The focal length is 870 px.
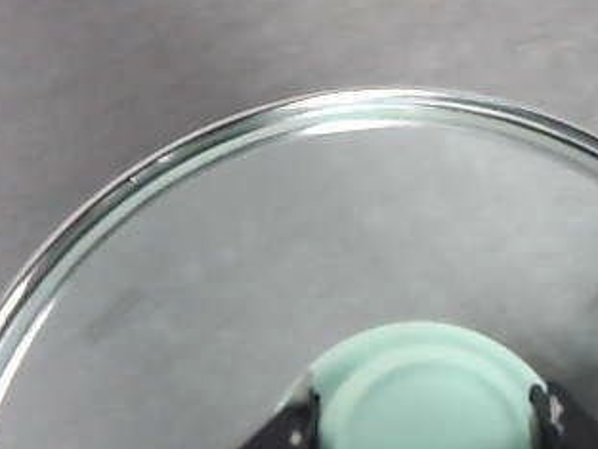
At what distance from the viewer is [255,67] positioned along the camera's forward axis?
0.47 m

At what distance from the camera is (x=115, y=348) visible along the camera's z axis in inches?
15.68

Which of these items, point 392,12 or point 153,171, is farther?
point 392,12

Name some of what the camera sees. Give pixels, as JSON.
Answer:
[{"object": "glass lid", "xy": [379, 226]}]

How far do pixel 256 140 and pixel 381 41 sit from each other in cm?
31.0

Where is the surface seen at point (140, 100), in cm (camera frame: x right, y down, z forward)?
(-8.1, -6.5, 46.6)

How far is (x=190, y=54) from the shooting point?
47.6 centimetres

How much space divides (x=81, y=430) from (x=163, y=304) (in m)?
0.06

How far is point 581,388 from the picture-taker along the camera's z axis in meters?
0.38

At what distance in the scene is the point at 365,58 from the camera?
1.532ft

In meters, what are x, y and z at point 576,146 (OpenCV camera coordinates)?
(0.054, -0.015, 0.164)

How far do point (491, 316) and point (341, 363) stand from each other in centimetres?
29.9

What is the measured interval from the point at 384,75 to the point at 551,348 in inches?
6.66

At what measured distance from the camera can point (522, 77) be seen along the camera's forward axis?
0.45m

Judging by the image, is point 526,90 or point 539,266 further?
point 526,90

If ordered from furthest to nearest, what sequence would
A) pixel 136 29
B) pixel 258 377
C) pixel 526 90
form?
pixel 136 29 > pixel 526 90 > pixel 258 377

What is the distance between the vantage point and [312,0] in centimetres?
48.4

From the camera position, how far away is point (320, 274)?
15.91 inches
